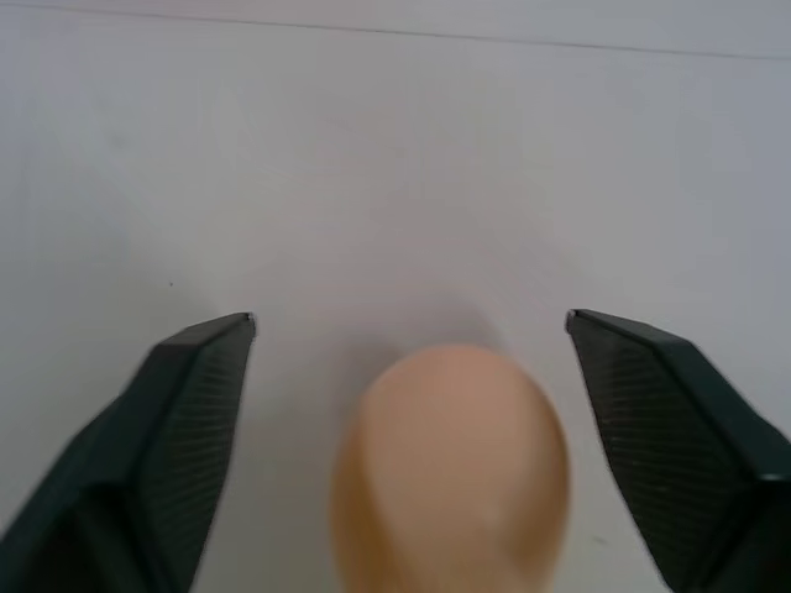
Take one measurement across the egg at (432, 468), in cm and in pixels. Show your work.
True size ≈ 4.1 cm
Opposite edges: (334, 468), (567, 468)
Apparent size = 567 − 334 = 233 px
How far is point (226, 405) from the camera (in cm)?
8.0
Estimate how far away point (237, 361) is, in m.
0.085
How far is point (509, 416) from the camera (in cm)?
8.3
